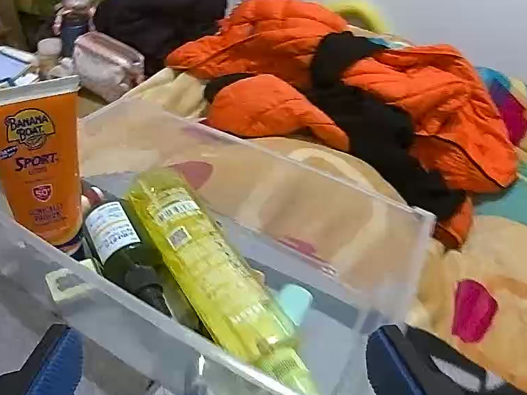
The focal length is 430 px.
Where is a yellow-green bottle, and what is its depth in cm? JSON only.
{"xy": [242, 316], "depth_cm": 22.3}
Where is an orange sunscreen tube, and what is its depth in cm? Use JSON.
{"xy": [30, 125], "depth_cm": 21.3}
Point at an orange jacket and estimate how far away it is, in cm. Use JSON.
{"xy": [272, 34], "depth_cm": 72.2}
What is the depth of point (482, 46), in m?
1.370
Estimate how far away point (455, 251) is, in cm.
58.9
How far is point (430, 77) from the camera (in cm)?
66.5
